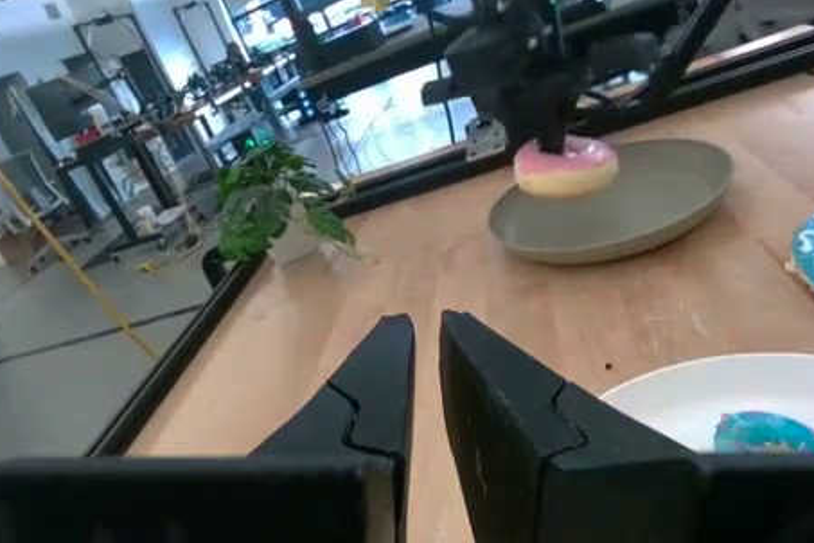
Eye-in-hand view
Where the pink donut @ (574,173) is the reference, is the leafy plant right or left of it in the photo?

Left.

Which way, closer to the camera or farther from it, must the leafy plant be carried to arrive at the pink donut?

Closer.

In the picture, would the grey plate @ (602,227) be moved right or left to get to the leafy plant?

Left.

